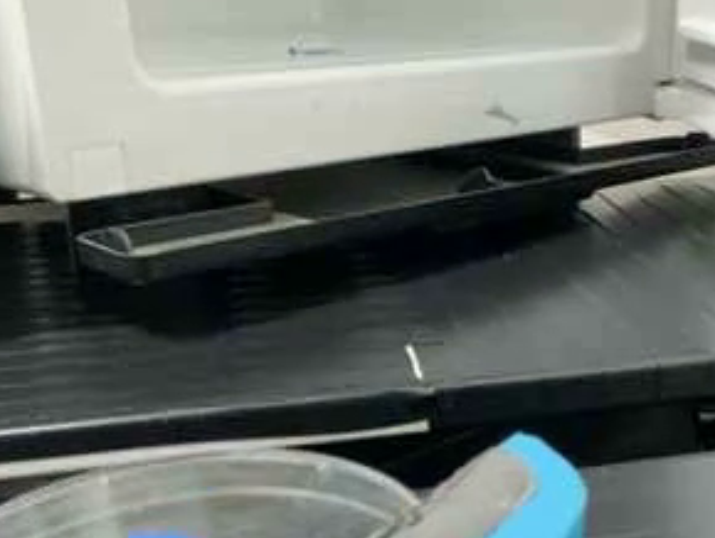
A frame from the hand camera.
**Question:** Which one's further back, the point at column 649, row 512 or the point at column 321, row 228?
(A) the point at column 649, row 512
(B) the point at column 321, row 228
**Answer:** (B) the point at column 321, row 228

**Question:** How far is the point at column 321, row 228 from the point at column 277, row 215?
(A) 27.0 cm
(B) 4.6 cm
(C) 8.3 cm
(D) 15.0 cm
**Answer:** (B) 4.6 cm

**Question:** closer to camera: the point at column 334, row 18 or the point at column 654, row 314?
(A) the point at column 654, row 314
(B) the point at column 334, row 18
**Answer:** (A) the point at column 654, row 314

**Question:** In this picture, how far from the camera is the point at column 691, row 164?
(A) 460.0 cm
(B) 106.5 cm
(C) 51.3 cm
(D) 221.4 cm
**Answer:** (C) 51.3 cm

